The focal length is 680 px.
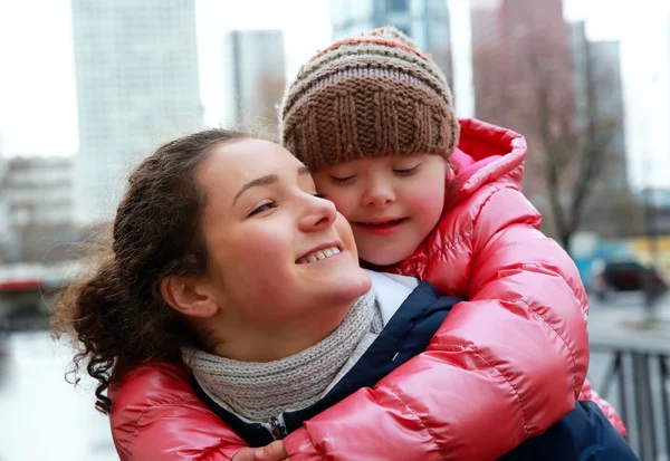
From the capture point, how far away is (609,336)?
17031 millimetres

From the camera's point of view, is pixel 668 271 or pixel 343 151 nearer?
pixel 343 151

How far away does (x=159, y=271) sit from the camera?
177 centimetres

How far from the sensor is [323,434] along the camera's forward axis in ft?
4.48

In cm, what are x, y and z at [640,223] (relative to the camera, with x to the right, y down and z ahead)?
(1504, -33, 3350)

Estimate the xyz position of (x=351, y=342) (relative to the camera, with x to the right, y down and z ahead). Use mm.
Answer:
(39, 270, 1643)

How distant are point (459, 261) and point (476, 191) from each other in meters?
0.28

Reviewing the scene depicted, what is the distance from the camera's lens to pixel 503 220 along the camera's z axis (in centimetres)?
191

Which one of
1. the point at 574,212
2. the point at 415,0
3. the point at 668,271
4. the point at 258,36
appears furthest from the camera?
the point at 668,271

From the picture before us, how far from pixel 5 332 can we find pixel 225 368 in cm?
2259

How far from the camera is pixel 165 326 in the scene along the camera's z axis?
6.05 ft

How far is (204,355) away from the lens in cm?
175

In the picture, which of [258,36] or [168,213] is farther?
[258,36]

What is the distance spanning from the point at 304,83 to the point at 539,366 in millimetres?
1051

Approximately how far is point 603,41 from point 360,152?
17.9m

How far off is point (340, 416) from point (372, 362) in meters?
0.23

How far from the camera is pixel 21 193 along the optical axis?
133ft

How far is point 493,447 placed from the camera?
1380 mm

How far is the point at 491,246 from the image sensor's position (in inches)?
72.1

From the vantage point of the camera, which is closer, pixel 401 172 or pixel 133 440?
pixel 133 440

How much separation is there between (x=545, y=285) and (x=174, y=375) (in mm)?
994

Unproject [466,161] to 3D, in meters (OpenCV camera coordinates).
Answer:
(0.44, -0.23, 2.28)

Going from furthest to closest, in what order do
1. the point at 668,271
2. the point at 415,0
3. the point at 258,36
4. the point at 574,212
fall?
the point at 668,271 → the point at 574,212 → the point at 258,36 → the point at 415,0
